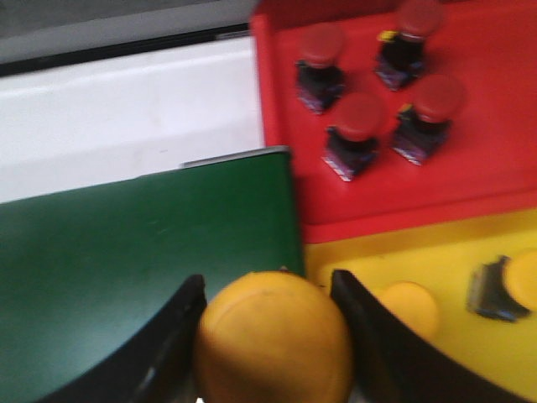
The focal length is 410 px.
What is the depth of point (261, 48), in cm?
39.8
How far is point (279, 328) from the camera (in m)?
0.09
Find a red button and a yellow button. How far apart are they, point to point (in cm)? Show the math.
Red button: pixel (321, 44), depth ~ 32.2 cm
Yellow button: pixel (521, 269), depth ~ 24.4 cm
Difference across the image ~ 19.4 cm
Depth difference = 32.2 - 24.4 = 7.8 cm
Total distance = sqrt(difference across the image**2 + depth difference**2) = sqrt(19.4**2 + 7.8**2) = 20.9 cm
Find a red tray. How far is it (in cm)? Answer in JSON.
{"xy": [482, 174], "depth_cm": 34.4}
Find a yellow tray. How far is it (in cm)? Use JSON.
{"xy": [437, 256], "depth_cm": 32.3}
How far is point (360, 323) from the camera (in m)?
0.09
